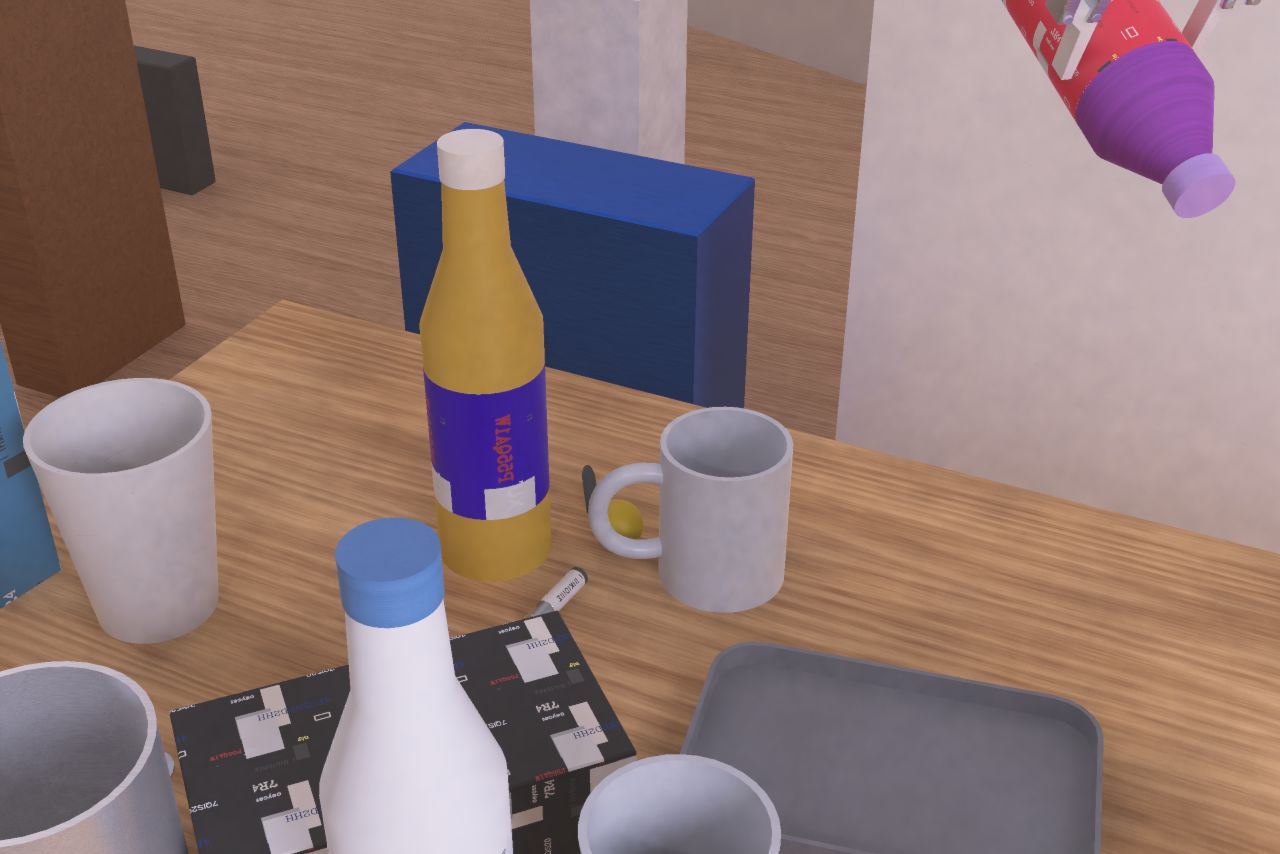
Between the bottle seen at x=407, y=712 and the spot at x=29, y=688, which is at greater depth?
the spot at x=29, y=688
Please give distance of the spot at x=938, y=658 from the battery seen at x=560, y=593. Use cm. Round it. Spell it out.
nineteen centimetres
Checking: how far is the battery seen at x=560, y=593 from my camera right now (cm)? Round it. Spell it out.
seventy-six centimetres
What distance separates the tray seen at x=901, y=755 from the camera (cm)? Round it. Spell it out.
sixty-eight centimetres
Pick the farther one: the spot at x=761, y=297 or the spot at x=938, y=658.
the spot at x=761, y=297
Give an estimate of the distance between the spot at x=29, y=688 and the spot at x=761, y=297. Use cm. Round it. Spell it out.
two hundred fifty-three centimetres
